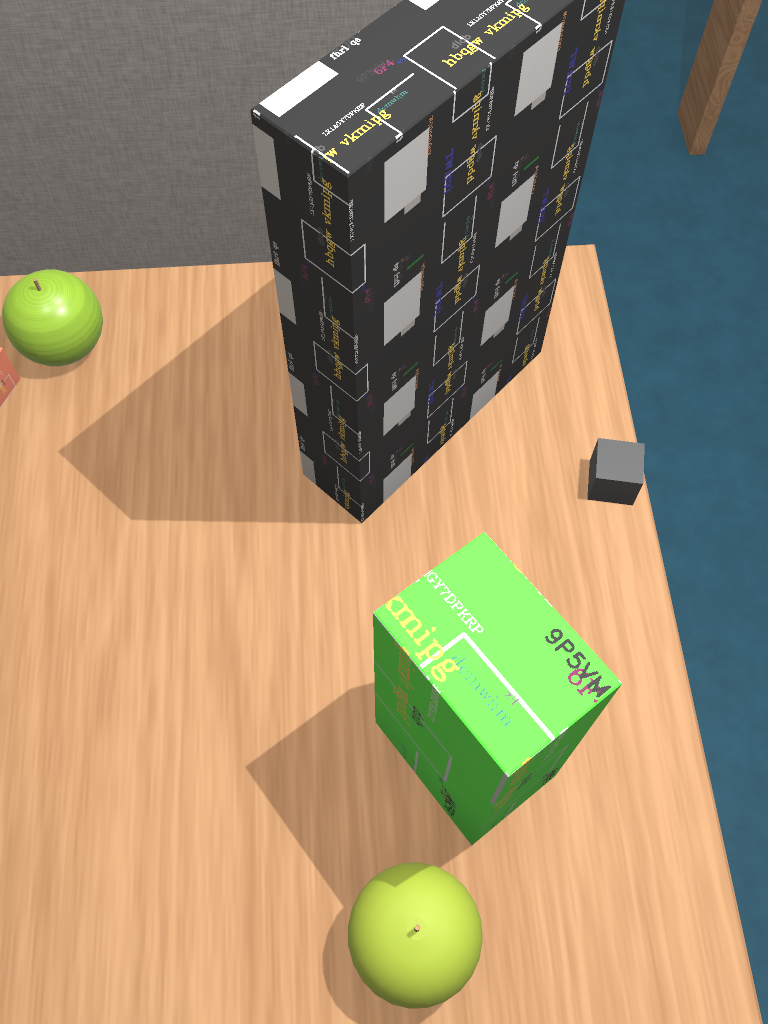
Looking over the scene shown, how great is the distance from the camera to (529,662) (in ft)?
1.37

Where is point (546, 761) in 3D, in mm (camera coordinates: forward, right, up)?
(458, 75, -115)

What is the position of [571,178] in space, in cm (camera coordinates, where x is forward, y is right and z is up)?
(54.8, 10.3, 18.4)

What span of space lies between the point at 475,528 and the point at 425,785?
169 millimetres

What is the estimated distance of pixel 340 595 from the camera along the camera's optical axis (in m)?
0.62

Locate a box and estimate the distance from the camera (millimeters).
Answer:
[424, 221], 449 millimeters

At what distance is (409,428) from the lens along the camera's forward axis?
60.2 centimetres

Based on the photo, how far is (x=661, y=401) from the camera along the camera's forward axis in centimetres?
181.6

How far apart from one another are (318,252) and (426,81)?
8.3 cm

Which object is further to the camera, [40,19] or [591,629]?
[40,19]

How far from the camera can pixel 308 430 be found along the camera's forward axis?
598 millimetres

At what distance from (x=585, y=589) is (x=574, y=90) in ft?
0.96

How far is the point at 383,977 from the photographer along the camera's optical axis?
478 mm

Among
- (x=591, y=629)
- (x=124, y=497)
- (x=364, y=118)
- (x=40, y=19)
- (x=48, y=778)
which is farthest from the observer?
(x=40, y=19)

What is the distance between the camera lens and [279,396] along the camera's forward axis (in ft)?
2.27

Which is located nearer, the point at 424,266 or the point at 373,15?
the point at 424,266

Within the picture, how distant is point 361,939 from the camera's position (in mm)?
486

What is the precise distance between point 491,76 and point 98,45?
27.78 inches
